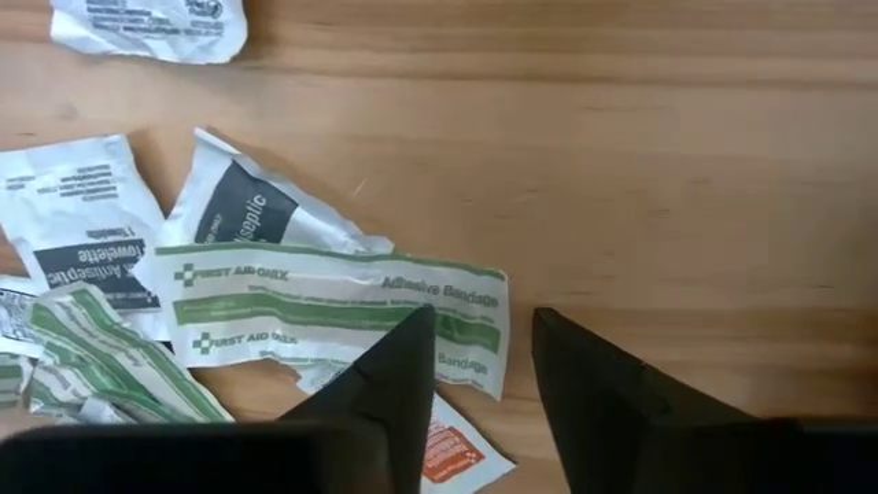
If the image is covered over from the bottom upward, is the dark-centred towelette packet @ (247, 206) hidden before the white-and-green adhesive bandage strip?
No
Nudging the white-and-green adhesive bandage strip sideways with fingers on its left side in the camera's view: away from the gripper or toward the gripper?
Toward the gripper
